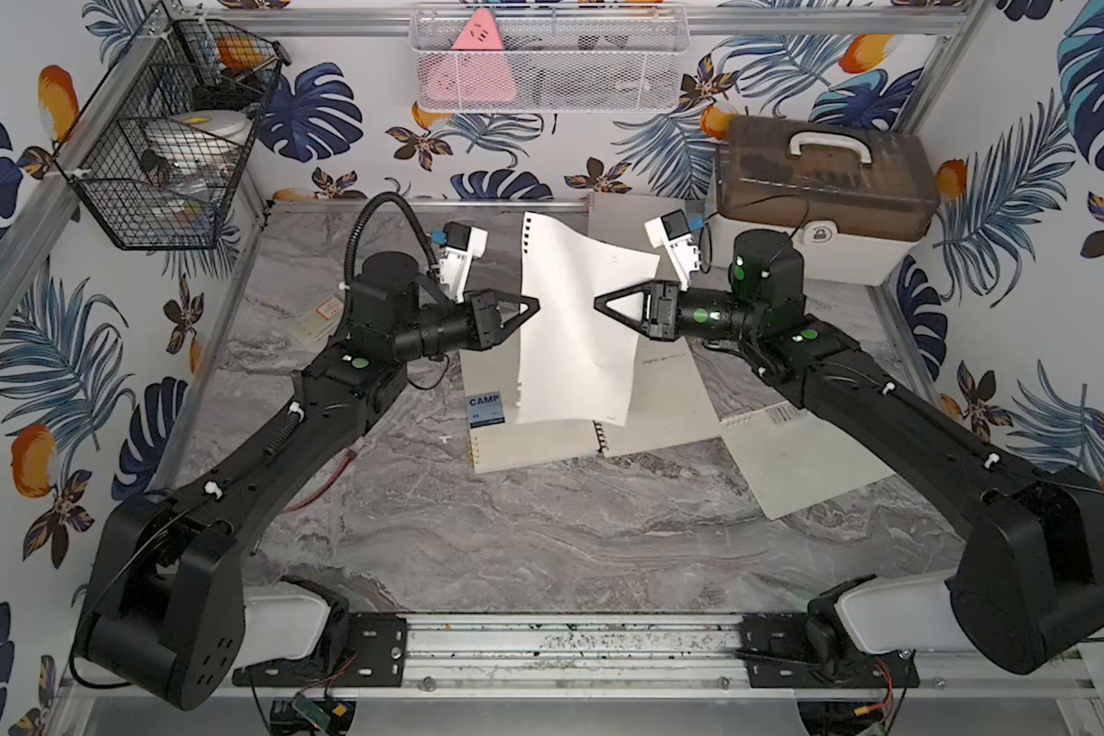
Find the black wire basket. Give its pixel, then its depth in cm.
(159, 156), 83.6 cm
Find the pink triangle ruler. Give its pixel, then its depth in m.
(458, 76), 0.892 m
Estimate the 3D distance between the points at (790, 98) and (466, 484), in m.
0.832
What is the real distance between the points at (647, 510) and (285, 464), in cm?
54.8
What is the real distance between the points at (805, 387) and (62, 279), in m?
0.834
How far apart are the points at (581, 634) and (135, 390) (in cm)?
69.4
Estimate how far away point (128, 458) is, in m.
0.877
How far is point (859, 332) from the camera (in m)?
1.064
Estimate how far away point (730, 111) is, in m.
1.107
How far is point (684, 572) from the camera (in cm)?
82.0
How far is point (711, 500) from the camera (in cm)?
88.0
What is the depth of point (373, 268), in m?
0.632
